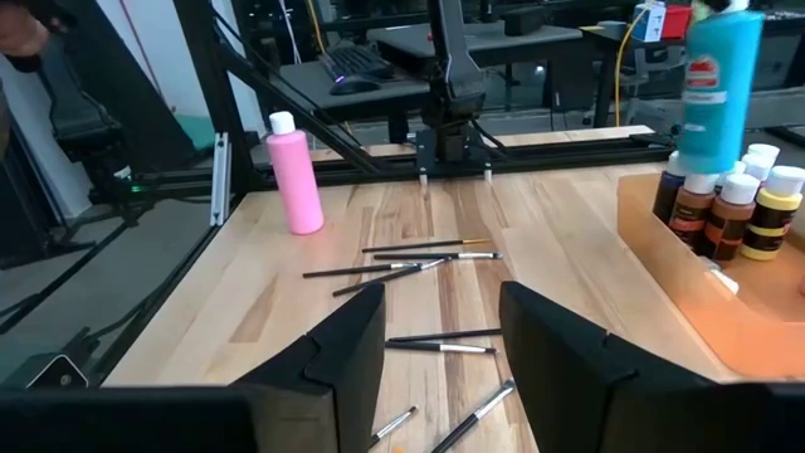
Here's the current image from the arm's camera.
In the wrist camera view, aligning the jaws with the blue bottle at (725,35) takes a move of 25 centimetres right and 9 centimetres up.
The pink bottle at (289,151) lies to the gripper's left.
Counting only the direction the gripper points, the pink bottle at (289,151) is ahead of the jaw tips by 41 centimetres.
Ignoring sideways offset, the blue bottle at (725,35) is ahead of the fingertips along the gripper's axis by 27 centimetres.
